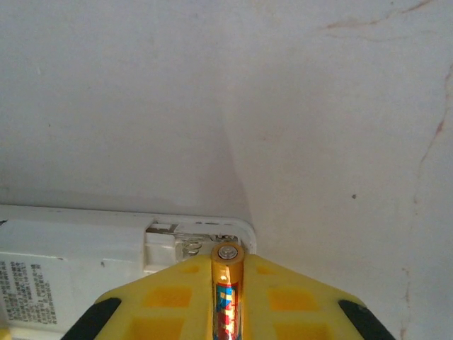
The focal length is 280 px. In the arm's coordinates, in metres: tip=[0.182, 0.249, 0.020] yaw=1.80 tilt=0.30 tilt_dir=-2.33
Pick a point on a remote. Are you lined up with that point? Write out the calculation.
Remote: pixel (64, 248)
Going straight down, the gripper lands at: (229, 269)
Gap right in the image ≈ -0.056 m
Gap up in the image ≈ 0.007 m
Image right, in the arm's axes = (cos(yaw), sin(yaw)) = (cos(1.80), sin(1.80)) = (-0.227, 0.974)
Image up, in the arm's axes = (-sin(yaw), cos(yaw)) = (-0.974, -0.227)
Move = gap right × image right + gap up × image up = -0.056 × (-0.227, 0.974) + 0.007 × (-0.974, -0.227) = (0.006, -0.056) m
Goal = tip + move = (0.182, 0.249) + (0.006, -0.056) = (0.188, 0.193) m
Distance to move = √(0.006² + (-0.056)²) = 0.056 m
Lined up (within 0.02 m)? 0.056 ≥ 0.02, so no
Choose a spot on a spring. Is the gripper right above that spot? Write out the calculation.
Spring: pixel (190, 246)
Going straight down, the gripper lands at: (229, 269)
Gap right in the image ≈ -0.012 m
Gap up in the image ≈ 0.008 m
Image right, in the arm's axes = (cos(yaw), sin(yaw)) = (cos(1.80), sin(1.80)) = (-0.227, 0.974)
Image up, in the arm's axes = (-sin(yaw), cos(yaw)) = (-0.974, -0.227)
Move = gap right × image right + gap up × image up = -0.012 × (-0.227, 0.974) + 0.008 × (-0.974, -0.227) = (-0.005, -0.014) m
Goal = tip + move = (0.182, 0.249) + (-0.005, -0.014) = (0.177, 0.235) m
Distance to move = √((-0.005)² + (-0.014)²) = 0.015 m
Lined up (within 0.02 m)? 0.015 < 0.02, so yes
